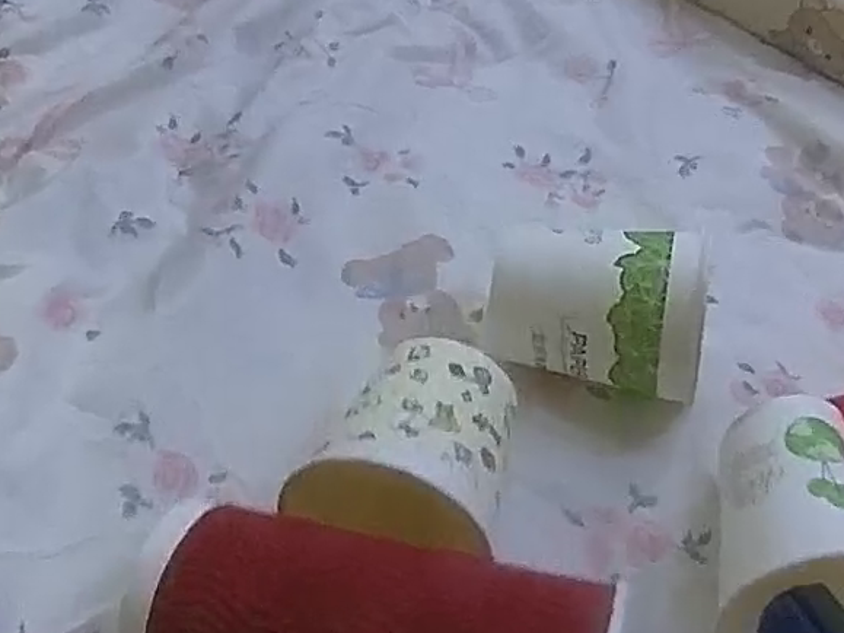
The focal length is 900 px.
Q: Quick one: is the cartoon-print cup located at (x=596, y=307) under 30 mm wide? Yes or no?
A: No
Q: I'd like the distance from the camera to the cartoon-print cup located at (x=596, y=307). Use mm. Leave out the unit.
A: 324
Q: How long is the cartoon-print cup located at (x=596, y=307) at its longest point? Use mm. Leave out the unit.
A: 83
Q: How far back from the lens is the floral bedsheet located at (x=239, y=121)? Use mm. Leave out the unit.
A: 456
